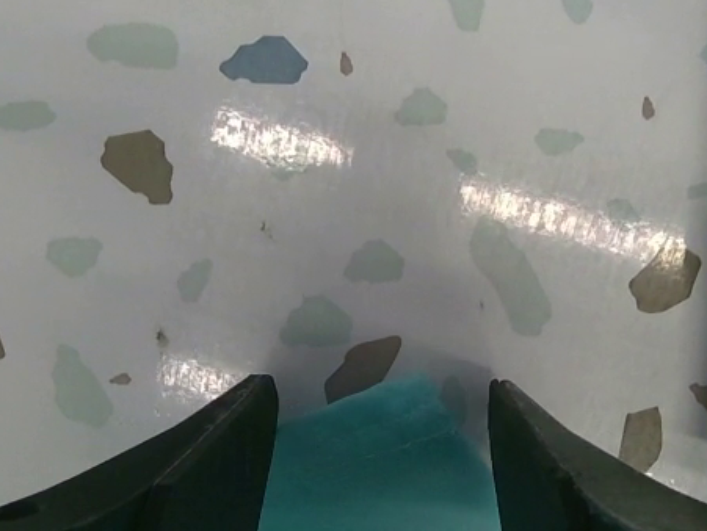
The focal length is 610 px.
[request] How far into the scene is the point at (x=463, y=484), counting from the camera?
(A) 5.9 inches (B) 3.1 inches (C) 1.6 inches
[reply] (A)
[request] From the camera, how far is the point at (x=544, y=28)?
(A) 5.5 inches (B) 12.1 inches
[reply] (A)
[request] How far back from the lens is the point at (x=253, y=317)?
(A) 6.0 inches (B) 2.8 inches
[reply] (A)
